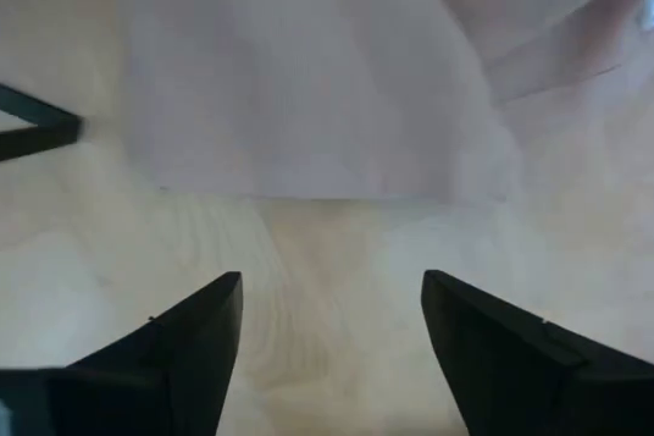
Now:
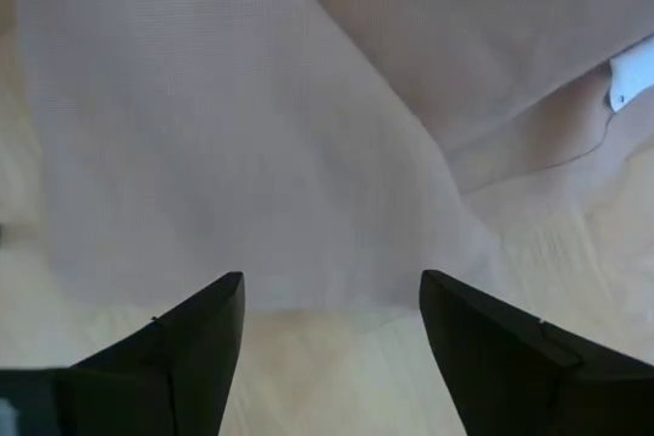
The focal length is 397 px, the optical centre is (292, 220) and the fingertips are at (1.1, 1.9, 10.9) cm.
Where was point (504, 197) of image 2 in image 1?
[536, 106]
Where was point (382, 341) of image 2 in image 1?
[417, 234]
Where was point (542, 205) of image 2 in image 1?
[571, 114]
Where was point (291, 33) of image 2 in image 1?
out of view
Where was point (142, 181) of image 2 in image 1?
[209, 79]
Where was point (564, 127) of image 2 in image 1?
[596, 41]
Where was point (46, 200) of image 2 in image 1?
[123, 96]
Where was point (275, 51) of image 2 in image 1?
out of view
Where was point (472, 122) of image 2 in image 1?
[513, 32]
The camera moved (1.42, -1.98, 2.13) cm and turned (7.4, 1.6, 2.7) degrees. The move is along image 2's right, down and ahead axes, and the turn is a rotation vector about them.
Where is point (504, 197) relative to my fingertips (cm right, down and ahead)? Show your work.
In image 1: (536, 106)
Lens distortion: small
Corrected for the turn = (536, 106) rotated by (-7.4, -1.6, -2.7) degrees = (510, 151)
Parallax in y = 151 - 197 = -46 px
Pixels from centre = 151 - 220 = -69 px
Depth = (focal length × move down - pixels from centre × move ahead) / parallax = (397 × (-1.98) - (-69) × 2.13) / (-46) = (-786.06 - (-146.97)) / (-46) = -639.09 / (-46) = 13.9 cm
Right of the camera = (x - centre x) × depth / focal length = (504 - 292) × 13.9 / 397 = 7.4 cm
Down from the camera = (y - centre y) × depth / focal length = (197 - 220) × 13.9 / 397 = -0.8 cm
From the fingertips = (right, down, depth) - fingertips = (7.4, -0.8, 13.9) - (1.1, 1.9, 10.9) = (6.3, -2.7, 3.0) cm
Is that point where the fingertips would close? no
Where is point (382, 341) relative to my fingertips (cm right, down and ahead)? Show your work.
In image 1: (417, 234)
Lens distortion: small
Corrected for the turn = (417, 234) rotated by (-7.4, -1.6, -2.7) degrees = (408, 280)
Parallax in y = 280 - 341 = -61 px
Pixels from centre = 280 - 220 = 60 px
Depth = (focal length × move down - pixels from centre × move ahead) / parallax = (397 × (-1.98) - 60 × 2.13) / (-61) = (-786.06 - 127.8) / (-61) = -913.86 / (-61) = 15.0 cm
Right of the camera = (x - centre x) × depth / focal length = (382 - 292) × 15.0 / 397 = 3.4 cm
Down from the camera = (y - centre y) × depth / focal length = (341 - 220) × 15.0 / 397 = 4.6 cm
From the fingertips = (right, down, depth) - fingertips = (3.4, 4.6, 15.0) - (1.1, 1.9, 10.9) = (2.3, 2.7, 4.1) cm
Is that point where the fingertips would close? no
